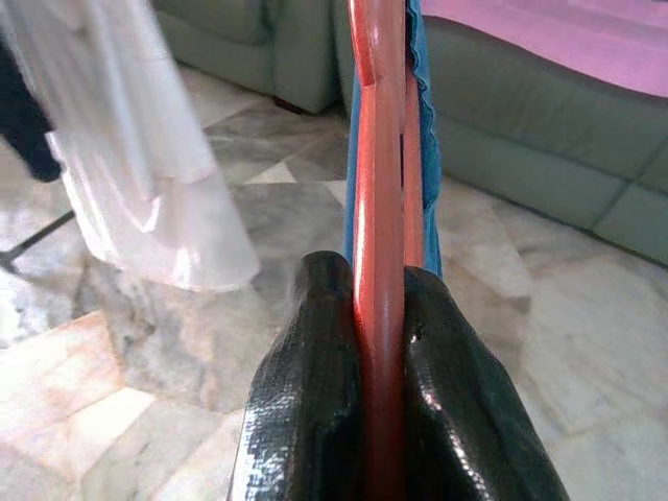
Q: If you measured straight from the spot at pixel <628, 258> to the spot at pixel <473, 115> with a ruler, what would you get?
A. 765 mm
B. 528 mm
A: B
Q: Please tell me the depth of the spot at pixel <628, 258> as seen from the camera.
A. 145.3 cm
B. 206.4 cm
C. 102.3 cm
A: C
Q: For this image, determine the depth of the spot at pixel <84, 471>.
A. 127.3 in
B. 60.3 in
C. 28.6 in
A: C
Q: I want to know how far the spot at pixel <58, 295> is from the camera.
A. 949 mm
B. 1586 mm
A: A
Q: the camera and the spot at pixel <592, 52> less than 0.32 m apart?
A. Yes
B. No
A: B
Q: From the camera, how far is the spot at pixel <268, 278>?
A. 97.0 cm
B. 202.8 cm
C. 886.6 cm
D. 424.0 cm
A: A
